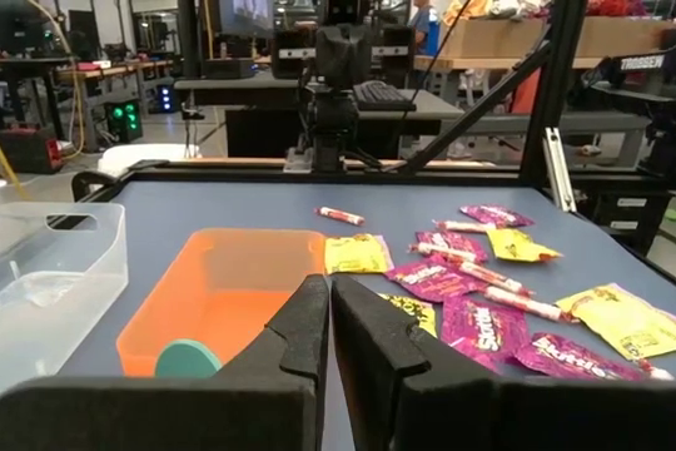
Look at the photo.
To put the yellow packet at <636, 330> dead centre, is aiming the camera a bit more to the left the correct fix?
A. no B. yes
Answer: A
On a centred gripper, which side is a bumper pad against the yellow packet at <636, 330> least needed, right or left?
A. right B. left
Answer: B
